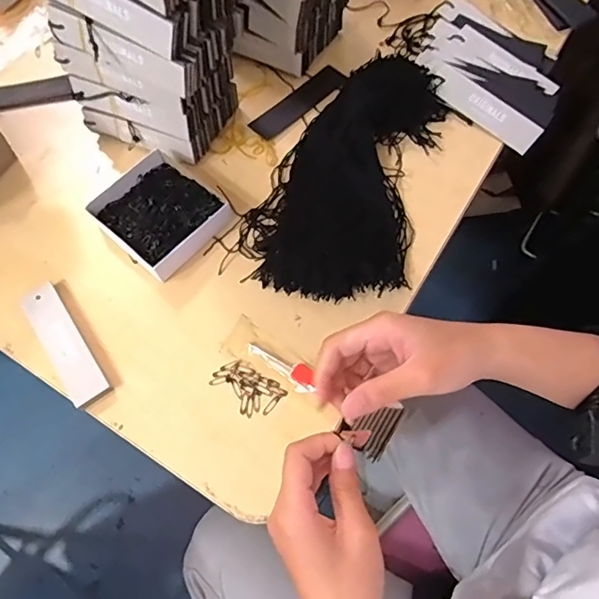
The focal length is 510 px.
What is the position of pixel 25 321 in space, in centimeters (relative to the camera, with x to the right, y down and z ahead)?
(-25.1, 2.1, 46.6)

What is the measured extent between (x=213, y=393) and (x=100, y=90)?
1.018 ft

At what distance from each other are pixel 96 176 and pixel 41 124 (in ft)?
0.331

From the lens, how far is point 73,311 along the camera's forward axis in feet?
1.529

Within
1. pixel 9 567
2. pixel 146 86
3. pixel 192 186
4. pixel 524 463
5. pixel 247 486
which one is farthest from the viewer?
pixel 9 567

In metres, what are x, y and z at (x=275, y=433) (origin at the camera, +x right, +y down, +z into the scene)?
(-0.020, 0.110, 0.417)

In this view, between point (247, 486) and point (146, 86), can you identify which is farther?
point (146, 86)

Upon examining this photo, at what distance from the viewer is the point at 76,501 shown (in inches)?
43.27

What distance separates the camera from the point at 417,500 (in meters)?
0.591

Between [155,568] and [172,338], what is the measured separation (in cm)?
77.7

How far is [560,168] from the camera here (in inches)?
38.55

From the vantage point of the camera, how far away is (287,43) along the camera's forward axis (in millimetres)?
528

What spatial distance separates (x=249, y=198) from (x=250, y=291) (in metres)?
0.104

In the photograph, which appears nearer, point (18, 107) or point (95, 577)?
point (18, 107)

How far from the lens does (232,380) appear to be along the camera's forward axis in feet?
1.437

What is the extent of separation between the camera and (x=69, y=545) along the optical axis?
3.484ft

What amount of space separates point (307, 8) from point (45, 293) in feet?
1.221

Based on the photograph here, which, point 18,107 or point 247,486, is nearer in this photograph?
point 247,486

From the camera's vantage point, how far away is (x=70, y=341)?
0.450 m

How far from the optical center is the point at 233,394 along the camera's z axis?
433mm

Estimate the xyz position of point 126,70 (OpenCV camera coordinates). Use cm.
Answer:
(-15.1, -20.1, 44.5)

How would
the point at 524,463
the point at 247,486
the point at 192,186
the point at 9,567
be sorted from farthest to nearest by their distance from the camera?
the point at 9,567
the point at 524,463
the point at 192,186
the point at 247,486

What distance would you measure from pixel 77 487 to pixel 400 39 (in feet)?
3.487
